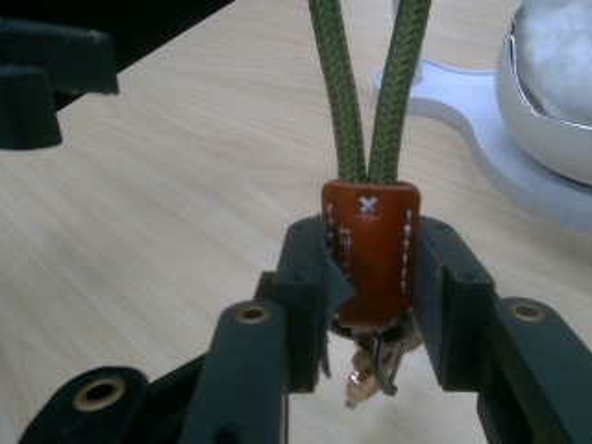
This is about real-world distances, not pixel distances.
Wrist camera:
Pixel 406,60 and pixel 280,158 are 24.4 centimeters apart.
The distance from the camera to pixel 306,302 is 6.8 centimeters.
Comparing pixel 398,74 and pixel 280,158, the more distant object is pixel 280,158.
